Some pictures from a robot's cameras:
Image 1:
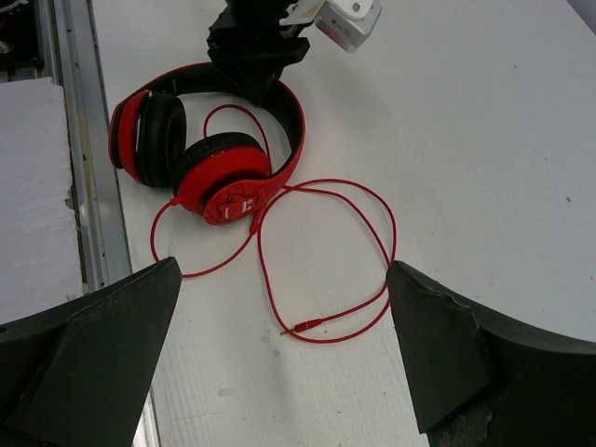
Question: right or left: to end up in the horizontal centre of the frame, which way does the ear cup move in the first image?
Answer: Right.

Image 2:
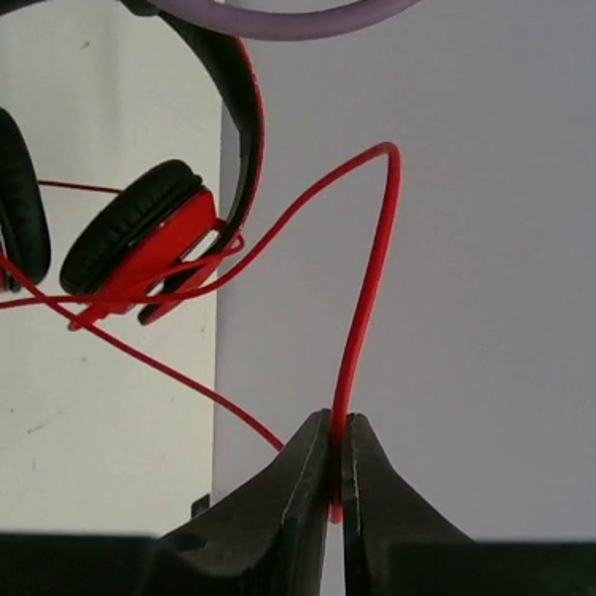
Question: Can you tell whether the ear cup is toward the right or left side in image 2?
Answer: Left.

